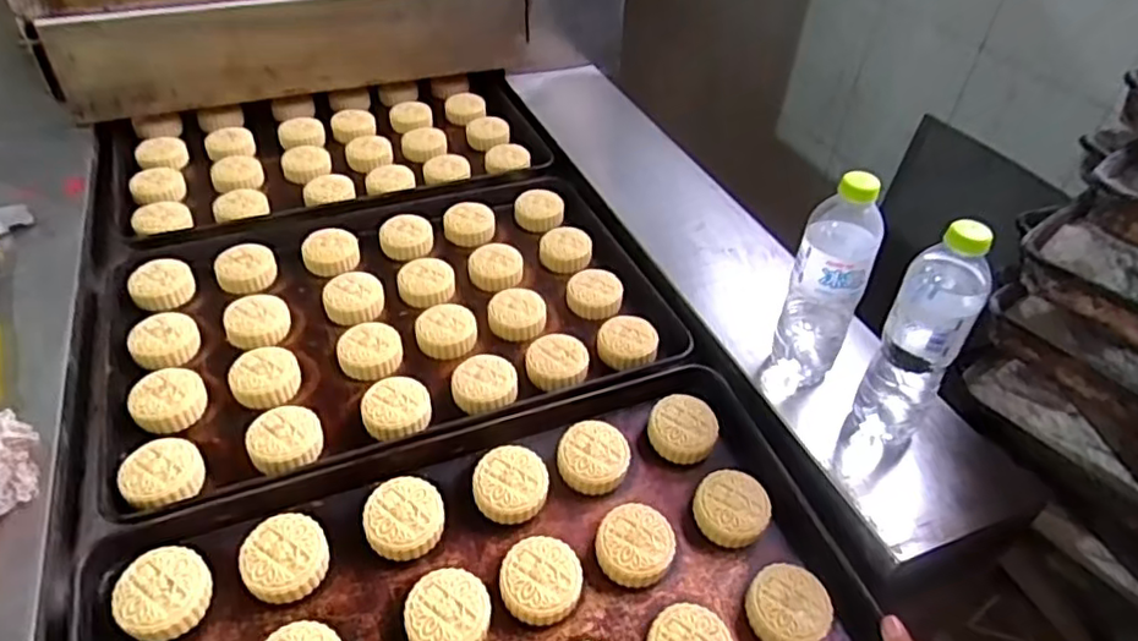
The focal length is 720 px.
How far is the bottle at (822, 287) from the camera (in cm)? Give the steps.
Endpoints: (864, 171), (782, 401)
Real span ≈ 23.6 cm
Span in pixels = √((864 - 782)² + (401 - 171)²) = 244 px
Depth = focal length · real span / span in pixels = 720 · 23.6 / 244 = 69.6 cm
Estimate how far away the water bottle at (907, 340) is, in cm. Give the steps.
Endpoints: (981, 221), (849, 486)
Real span ≈ 25.7 cm
Span in pixels = √((981 - 849)² + (486 - 221)²) = 296 px
Depth = focal length · real span / span in pixels = 720 · 25.7 / 296 = 62.5 cm
